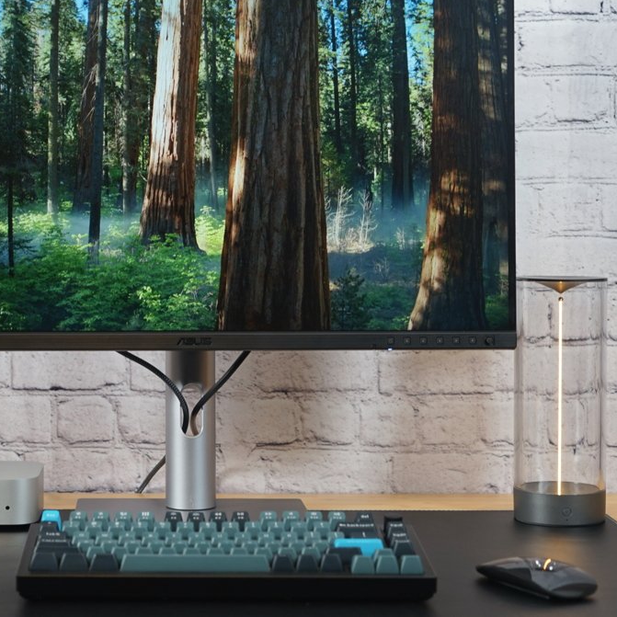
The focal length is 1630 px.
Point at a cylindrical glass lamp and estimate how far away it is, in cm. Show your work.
Location: (561, 402)
Edge pixels: (558, 523), (561, 279)
Size in the image = √((561 − 558)² + (523 − 279)²) = 244 px
Physical size ≈ 22.7 cm
Depth = focal length × physical size / size in the image = 1630 × 22.7 / 244 = 151.6 cm
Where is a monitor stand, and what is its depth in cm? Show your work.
Location: (190, 451)
Edge pixels: (190, 350), (192, 509)
Size in the image = √((192 − 190)² + (509 − 350)²) = 159 px
Physical size ≈ 15.0 cm
Depth = focal length × physical size / size in the image = 1630 × 15.0 / 159 = 153.8 cm
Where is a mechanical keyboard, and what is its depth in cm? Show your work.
Location: (222, 556)
Edge pixels: (24, 556), (428, 560)
Size in the image = √((428 − 24)² + (560 − 556)²) = 404 px
Physical size ≈ 31.8 cm
Depth = focal length × physical size / size in the image = 1630 × 31.8 / 404 = 128.3 cm
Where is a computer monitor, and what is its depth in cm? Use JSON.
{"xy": [194, 165], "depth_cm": 149.5}
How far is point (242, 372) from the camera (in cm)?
170.5
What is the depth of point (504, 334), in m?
1.500
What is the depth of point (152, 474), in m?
1.652
